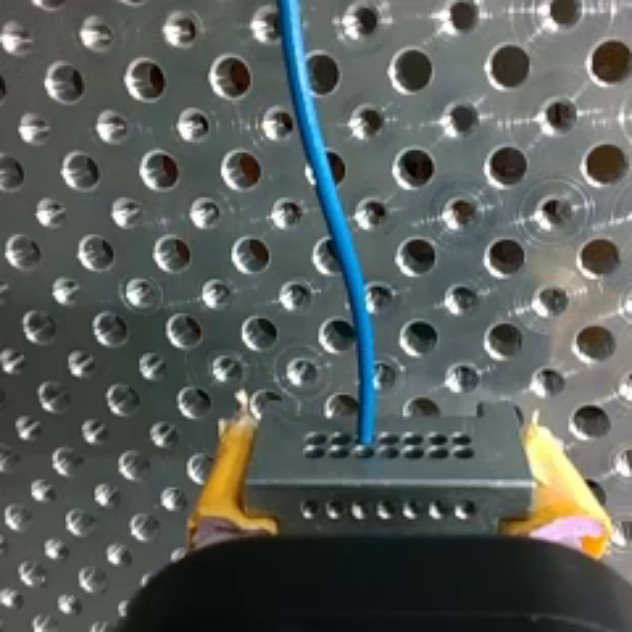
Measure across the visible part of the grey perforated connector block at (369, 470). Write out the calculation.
Physical size ≈ 4.2 cm
Opposite edges: (248, 470), (527, 470)
Size in the image = 527 − 248 = 279 px
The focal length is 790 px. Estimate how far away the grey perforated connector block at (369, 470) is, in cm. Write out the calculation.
Distance = focal length × physical size ÷ size in the image = 790 × 4.2 ÷ 279 = 11.9 cm
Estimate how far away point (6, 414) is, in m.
0.221
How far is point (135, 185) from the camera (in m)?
0.188
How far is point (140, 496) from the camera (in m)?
0.223
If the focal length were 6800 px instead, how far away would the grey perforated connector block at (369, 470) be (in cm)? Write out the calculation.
Distance = focal length × physical size ÷ size in the image = 6800 × 4.2 ÷ 279 = 102.4 cm
